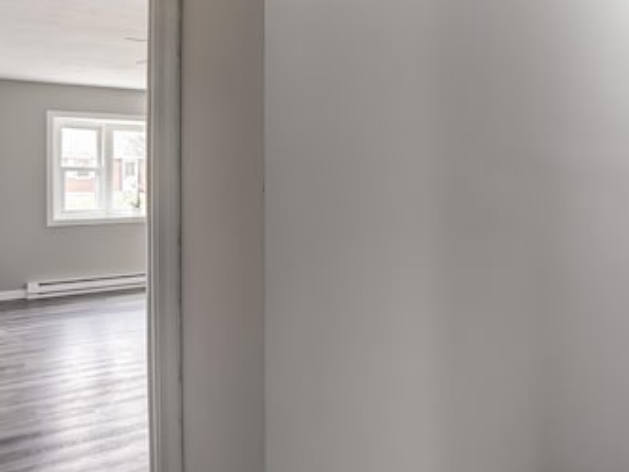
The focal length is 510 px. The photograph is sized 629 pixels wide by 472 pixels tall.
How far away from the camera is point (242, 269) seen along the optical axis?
1269 mm

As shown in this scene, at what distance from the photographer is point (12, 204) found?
683cm

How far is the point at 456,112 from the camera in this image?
52.2 inches

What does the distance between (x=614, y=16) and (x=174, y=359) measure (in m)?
1.98

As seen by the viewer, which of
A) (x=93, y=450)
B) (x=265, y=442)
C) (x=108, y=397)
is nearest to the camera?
(x=265, y=442)

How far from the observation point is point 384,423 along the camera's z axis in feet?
4.23

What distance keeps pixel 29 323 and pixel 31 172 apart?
2119 mm

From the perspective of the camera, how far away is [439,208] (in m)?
1.33

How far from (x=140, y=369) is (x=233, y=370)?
3.05 meters

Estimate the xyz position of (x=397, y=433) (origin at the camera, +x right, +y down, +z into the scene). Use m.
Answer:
(0.22, 0.50, 1.31)

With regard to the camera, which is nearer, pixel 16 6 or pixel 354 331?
pixel 354 331

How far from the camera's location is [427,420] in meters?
1.35

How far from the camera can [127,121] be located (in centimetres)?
731

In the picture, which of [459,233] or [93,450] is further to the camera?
[93,450]

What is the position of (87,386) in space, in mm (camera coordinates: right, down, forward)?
(-1445, 986, 3893)

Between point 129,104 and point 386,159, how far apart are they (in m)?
6.74

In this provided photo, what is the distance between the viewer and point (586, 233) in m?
1.62

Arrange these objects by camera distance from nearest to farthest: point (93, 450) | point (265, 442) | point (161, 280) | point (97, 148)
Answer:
point (265, 442)
point (161, 280)
point (93, 450)
point (97, 148)

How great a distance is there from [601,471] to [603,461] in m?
0.03

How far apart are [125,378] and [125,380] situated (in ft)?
0.12

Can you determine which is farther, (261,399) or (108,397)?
(108,397)

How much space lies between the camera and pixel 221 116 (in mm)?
1382

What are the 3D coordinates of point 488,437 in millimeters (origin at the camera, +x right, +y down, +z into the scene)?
(516, 588, 1453)
